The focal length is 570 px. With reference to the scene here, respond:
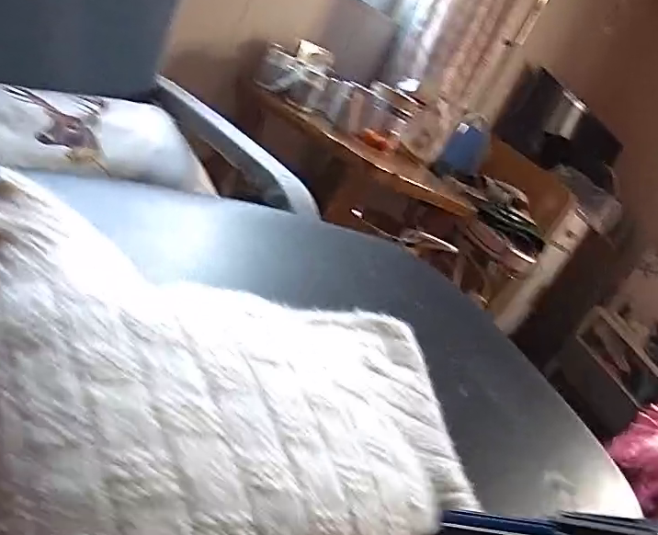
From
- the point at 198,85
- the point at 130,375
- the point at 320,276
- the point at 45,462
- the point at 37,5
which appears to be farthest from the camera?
the point at 198,85

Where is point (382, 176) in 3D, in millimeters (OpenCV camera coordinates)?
(124, -202, 1244)

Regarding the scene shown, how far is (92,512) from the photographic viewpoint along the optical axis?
130mm

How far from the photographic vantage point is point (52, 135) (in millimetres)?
721

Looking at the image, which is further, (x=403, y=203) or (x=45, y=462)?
(x=403, y=203)

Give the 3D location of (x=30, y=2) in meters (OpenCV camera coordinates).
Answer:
(-0.443, -0.477, 0.782)

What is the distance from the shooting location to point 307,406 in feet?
0.659

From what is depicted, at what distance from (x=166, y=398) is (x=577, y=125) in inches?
103.75

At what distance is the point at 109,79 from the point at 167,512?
0.966 m

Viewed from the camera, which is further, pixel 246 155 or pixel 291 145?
pixel 291 145

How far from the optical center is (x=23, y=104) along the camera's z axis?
725mm

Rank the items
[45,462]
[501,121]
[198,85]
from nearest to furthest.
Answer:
1. [45,462]
2. [198,85]
3. [501,121]

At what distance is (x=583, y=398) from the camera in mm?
2457

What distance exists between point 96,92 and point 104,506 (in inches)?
37.42

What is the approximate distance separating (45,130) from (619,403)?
2513 mm

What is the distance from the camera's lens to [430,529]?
204 millimetres

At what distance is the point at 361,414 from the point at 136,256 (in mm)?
249

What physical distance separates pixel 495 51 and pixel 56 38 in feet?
4.463

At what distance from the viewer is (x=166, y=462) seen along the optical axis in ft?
0.494

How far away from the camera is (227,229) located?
0.540m

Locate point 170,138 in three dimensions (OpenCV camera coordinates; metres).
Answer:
(-0.248, -0.221, 0.900)

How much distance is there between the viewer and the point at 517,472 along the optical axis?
0.452 metres

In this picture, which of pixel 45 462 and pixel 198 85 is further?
pixel 198 85
